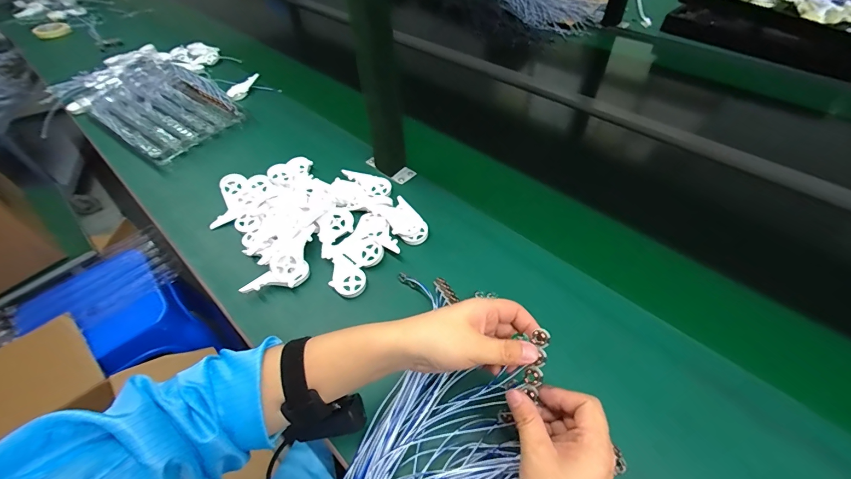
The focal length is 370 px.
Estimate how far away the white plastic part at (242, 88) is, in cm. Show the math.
Edge pixels: (226, 94), (260, 75)
Actual span ~ 9.6 cm
Apparent span = sqrt((260 - 226)**2 + (94 - 75)**2) = 39 px
Distance = focal length * actual span / apparent span = 370 * 9.6 / 39 = 91.1 cm
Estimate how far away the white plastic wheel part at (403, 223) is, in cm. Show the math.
Edge pixels: (390, 209), (423, 242)
Actual span ~ 7.6 cm
Apparent span = sqrt((423 - 390)**2 + (242 - 209)**2) = 47 px
Distance = focal length * actual span / apparent span = 370 * 7.6 / 47 = 59.8 cm
